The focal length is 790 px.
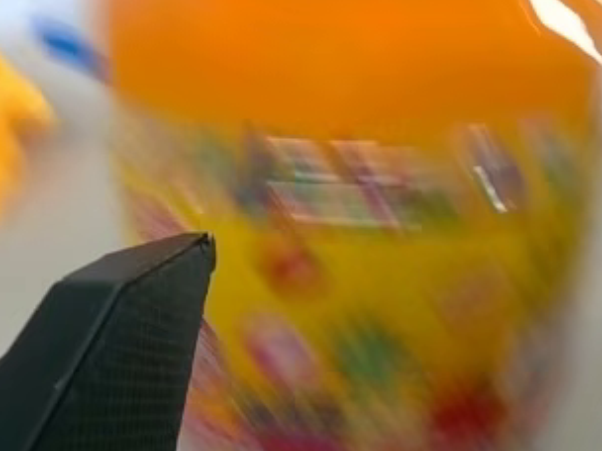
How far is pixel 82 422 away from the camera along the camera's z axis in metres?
0.068

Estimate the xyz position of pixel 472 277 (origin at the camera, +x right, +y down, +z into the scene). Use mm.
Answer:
(36, 11, 162)

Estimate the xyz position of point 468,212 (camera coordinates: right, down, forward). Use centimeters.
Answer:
(3.3, -0.3, 15.4)

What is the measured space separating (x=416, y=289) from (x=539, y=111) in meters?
0.044

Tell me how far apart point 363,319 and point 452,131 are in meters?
0.045

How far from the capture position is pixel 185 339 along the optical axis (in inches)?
3.84

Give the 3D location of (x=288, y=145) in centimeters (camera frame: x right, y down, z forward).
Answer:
(-0.2, -1.5, 14.7)

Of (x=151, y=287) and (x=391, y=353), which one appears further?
(x=391, y=353)

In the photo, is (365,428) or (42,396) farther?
(365,428)

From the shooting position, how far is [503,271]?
164 mm

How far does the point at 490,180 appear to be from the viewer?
15.1 cm

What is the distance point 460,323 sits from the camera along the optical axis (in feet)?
0.552

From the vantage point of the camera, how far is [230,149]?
0.502ft

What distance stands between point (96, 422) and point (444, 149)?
9.3 cm

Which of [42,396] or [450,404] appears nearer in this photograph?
[42,396]

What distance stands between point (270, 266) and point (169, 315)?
0.071 meters

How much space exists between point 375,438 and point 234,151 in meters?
0.078

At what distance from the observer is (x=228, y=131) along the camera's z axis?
152 millimetres

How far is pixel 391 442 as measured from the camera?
0.610ft

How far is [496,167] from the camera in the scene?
5.90 inches

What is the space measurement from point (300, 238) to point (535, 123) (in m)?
0.052
